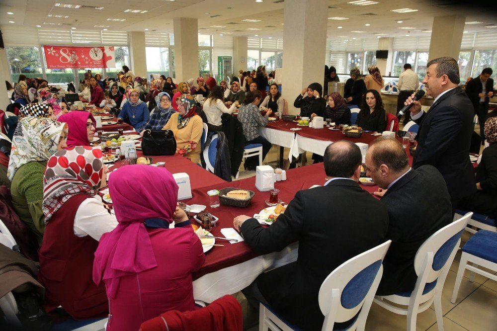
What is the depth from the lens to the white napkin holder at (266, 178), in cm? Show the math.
Edge pixels: (265, 164), (265, 191)
Actual size across the line of sight ≈ 19.8 cm
Size in the image = 191 - 164 = 27 px
Focal length ≈ 330 px
Distance = focal length · actual size / size in the image = 330 · 19.8 / 27 = 242.0 cm
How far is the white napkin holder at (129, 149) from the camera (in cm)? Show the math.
Edge pixels: (128, 140), (128, 158)
Actual size across the line of sight ≈ 17.9 cm
Size in the image = 158 - 140 = 18 px
Distance = focal length · actual size / size in the image = 330 · 17.9 / 18 = 328.2 cm
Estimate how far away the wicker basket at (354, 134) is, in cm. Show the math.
Edge pixels: (344, 133), (362, 133)
Actual size across the line of sight ≈ 22.2 cm
Size in the image = 362 - 344 = 18 px
Distance = focal length · actual size / size in the image = 330 · 22.2 / 18 = 407.0 cm
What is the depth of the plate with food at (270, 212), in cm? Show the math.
Edge pixels: (258, 222), (286, 204)
Actual size across the line of sight ≈ 20.6 cm
Size in the image = √((286 - 258)² + (222 - 204)²) = 33 px
Distance = focal length · actual size / size in the image = 330 · 20.6 / 33 = 206.0 cm
